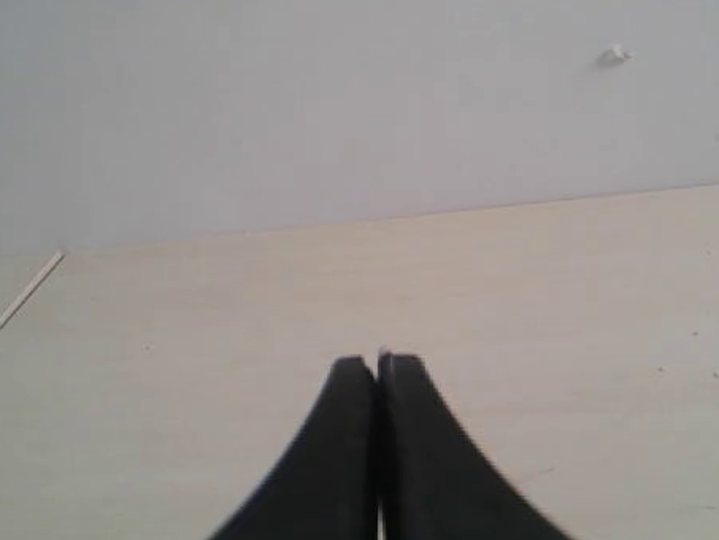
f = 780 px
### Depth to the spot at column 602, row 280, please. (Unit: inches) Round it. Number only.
22

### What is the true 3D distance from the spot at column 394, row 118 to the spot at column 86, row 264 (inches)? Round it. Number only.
12

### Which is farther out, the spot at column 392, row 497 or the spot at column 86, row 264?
spot at column 86, row 264

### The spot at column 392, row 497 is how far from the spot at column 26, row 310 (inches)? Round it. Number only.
24

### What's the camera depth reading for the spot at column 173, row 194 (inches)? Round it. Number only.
28

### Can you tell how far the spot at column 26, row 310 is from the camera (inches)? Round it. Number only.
25

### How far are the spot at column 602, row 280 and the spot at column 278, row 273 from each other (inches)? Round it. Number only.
10

